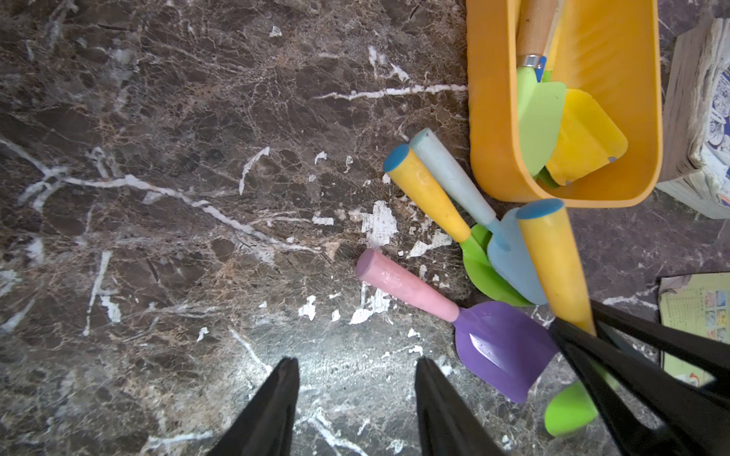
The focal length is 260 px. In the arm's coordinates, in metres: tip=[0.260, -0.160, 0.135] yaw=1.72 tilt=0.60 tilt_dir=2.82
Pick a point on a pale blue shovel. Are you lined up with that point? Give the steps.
Pale blue shovel: pixel (508, 255)
Going straight down, the gripper lands at: (313, 300)
Error right in the image ≈ 0.182 m
Error up in the image ≈ 0.033 m
Image right, in the arm's axes = (cos(yaw), sin(yaw)) = (cos(1.72), sin(1.72)) = (-0.149, 0.989)
Image up, in the arm's axes = (-sin(yaw), cos(yaw)) = (-0.989, -0.149)
Move = error right × image right + error up × image up = 0.182 × (-0.149, 0.989) + 0.033 × (-0.989, -0.149) = (-0.060, 0.175) m
Target = tip + move = (0.260, -0.160) + (-0.060, 0.175) = (0.200, 0.015) m
Distance to move = √((-0.060)² + 0.175²) = 0.185 m
Lined up (within 0.02 m)? 0.185 ≥ 0.02, so no
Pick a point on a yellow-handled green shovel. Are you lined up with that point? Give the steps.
Yellow-handled green shovel: pixel (434, 201)
Going straight down, the gripper lands at: (313, 300)
Error right in the image ≈ 0.089 m
Error up in the image ≈ 0.076 m
Image right, in the arm's axes = (cos(yaw), sin(yaw)) = (cos(1.72), sin(1.72)) = (-0.149, 0.989)
Image up, in the arm's axes = (-sin(yaw), cos(yaw)) = (-0.989, -0.149)
Move = error right × image right + error up × image up = 0.089 × (-0.149, 0.989) + 0.076 × (-0.989, -0.149) = (-0.088, 0.077) m
Target = tip + move = (0.260, -0.160) + (-0.088, 0.077) = (0.172, -0.083) m
Distance to move = √((-0.088)² + 0.077²) = 0.117 m
Lined up (within 0.02 m)? 0.117 ≥ 0.02, so no
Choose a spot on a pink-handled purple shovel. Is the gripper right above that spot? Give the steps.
Pink-handled purple shovel: pixel (473, 331)
Going straight down, the gripper lands at: (313, 300)
Error right in the image ≈ 0.148 m
Error up in the image ≈ -0.033 m
Image right, in the arm's axes = (cos(yaw), sin(yaw)) = (cos(1.72), sin(1.72)) = (-0.149, 0.989)
Image up, in the arm's axes = (-sin(yaw), cos(yaw)) = (-0.989, -0.149)
Move = error right × image right + error up × image up = 0.148 × (-0.149, 0.989) + (-0.033) × (-0.989, -0.149) = (0.011, 0.151) m
Target = tip + move = (0.260, -0.160) + (0.011, 0.151) = (0.271, -0.009) m
Distance to move = √(0.011² + 0.151²) = 0.151 m
Lined up (within 0.02 m)? 0.151 ≥ 0.02, so no
